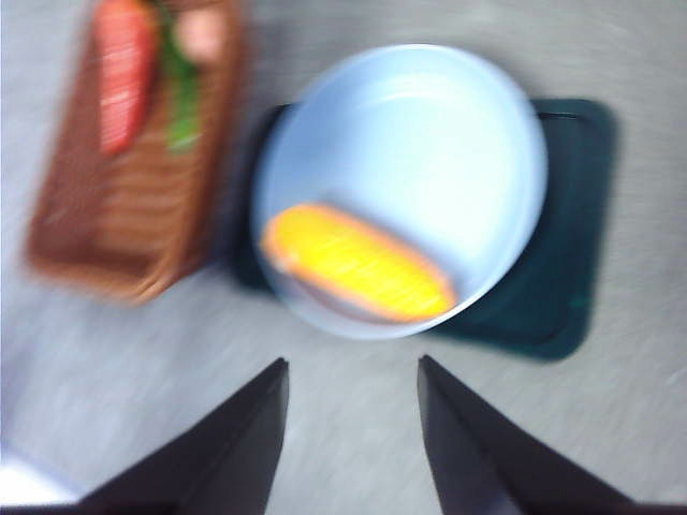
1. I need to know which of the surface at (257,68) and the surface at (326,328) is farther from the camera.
the surface at (257,68)
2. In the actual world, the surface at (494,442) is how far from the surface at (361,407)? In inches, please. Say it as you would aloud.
ten inches
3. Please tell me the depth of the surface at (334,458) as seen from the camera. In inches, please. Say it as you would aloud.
thirteen inches
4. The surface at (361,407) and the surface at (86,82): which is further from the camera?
the surface at (86,82)
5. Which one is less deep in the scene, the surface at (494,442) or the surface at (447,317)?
the surface at (494,442)
